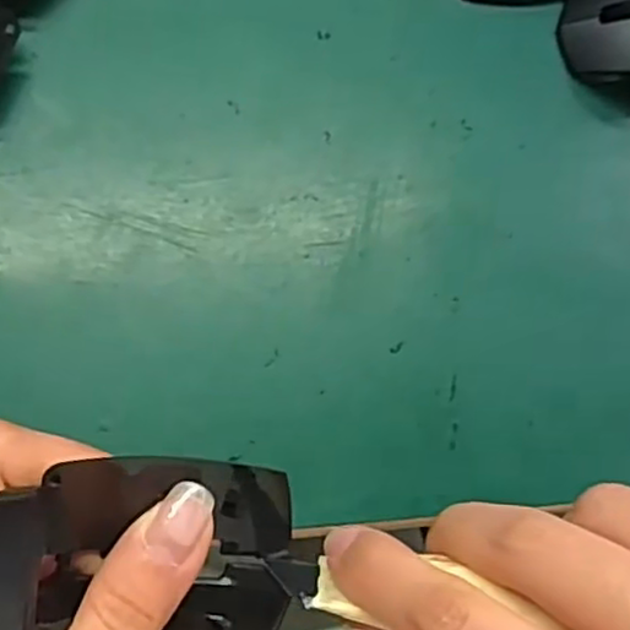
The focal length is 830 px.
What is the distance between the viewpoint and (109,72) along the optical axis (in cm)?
35.2

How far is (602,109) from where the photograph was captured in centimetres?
39.7

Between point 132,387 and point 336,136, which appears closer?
point 132,387

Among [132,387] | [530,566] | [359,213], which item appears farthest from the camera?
[359,213]

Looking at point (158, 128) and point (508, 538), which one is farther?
point (158, 128)

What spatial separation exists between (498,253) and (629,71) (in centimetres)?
9.3

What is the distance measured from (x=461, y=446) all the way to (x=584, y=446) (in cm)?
5.1

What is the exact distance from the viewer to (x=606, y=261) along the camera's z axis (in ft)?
1.26

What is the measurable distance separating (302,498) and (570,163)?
0.19m

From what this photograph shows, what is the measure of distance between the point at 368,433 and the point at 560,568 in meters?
0.19

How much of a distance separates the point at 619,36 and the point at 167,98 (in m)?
0.19

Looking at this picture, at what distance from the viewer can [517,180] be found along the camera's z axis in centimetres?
38.4

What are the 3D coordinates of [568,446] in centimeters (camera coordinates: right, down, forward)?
(10.3, 5.5, 35.6)

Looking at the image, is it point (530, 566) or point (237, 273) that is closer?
point (530, 566)

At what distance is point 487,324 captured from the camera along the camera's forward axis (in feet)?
1.20

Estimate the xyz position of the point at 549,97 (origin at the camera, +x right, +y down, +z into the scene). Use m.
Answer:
(0.099, -0.092, 0.394)

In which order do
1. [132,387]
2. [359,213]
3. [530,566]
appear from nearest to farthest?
[530,566]
[132,387]
[359,213]

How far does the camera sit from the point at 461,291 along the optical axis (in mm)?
367

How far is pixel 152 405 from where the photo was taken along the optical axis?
32.7cm

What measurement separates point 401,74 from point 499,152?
54 mm

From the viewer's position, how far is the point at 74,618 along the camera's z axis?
159 millimetres

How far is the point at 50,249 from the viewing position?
0.33 meters

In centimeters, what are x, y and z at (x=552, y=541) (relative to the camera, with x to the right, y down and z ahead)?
(4.4, 4.3, 16.0)
